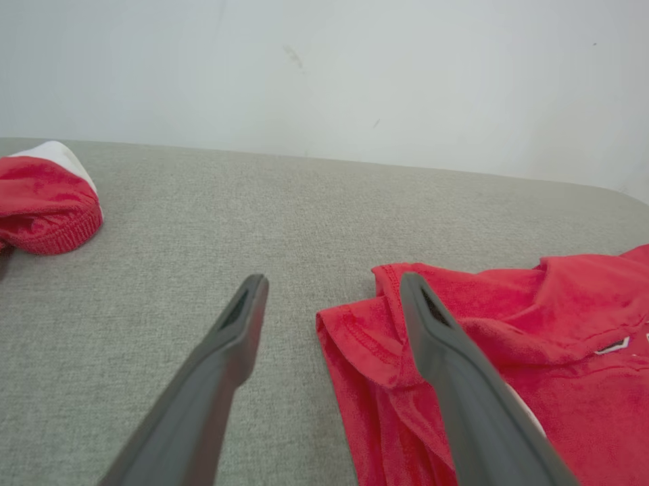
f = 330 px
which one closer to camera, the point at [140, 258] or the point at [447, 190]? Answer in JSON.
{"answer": "point at [140, 258]"}

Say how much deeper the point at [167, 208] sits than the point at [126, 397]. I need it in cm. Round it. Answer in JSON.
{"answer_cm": 11}

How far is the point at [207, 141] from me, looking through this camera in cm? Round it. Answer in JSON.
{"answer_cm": 56}

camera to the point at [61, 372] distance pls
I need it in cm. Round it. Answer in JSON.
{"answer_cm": 14}

